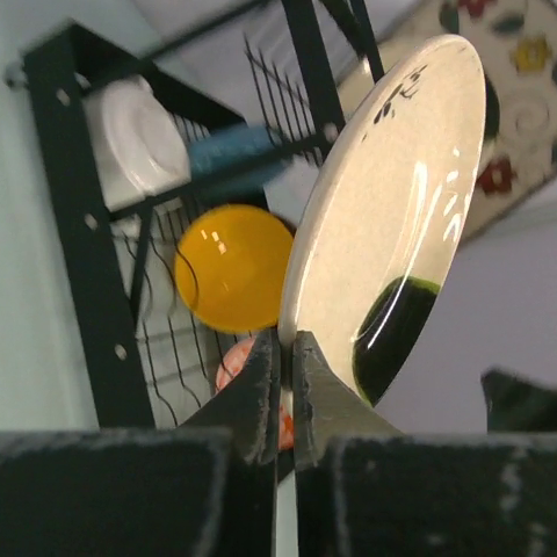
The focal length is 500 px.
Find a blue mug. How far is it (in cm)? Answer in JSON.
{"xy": [240, 142], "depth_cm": 50.7}
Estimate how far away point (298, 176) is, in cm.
86.3
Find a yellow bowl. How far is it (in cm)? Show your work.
Position in the image: (237, 243)
Opposite edges: (218, 329), (242, 205)
Size in the image = sqrt((242 - 218)**2 + (329 - 205)**2) = 126 px
Physical size ~ 12.7 cm
Distance from the camera = focal length * physical size / size in the image = 500 * 12.7 / 126 = 50.4 cm
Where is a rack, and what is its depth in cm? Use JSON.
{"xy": [154, 353], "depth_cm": 43.2}
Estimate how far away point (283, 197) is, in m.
0.835
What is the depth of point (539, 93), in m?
0.451
